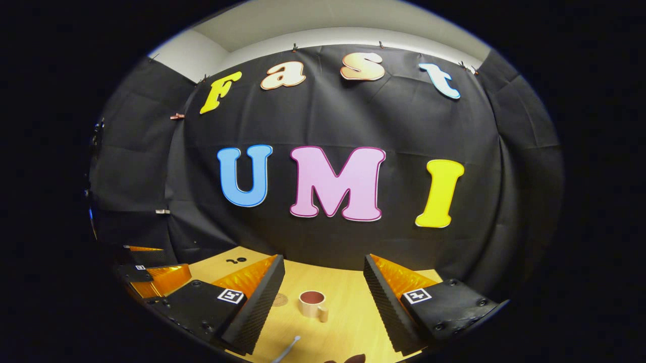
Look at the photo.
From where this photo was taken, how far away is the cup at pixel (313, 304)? 33.7cm.
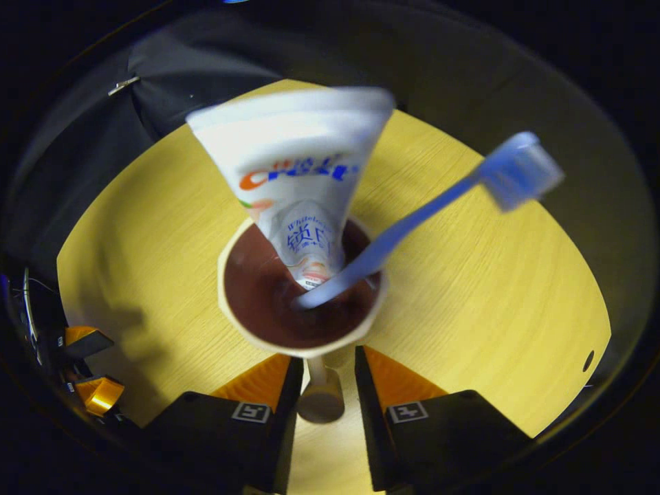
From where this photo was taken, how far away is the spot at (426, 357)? 16.7cm.
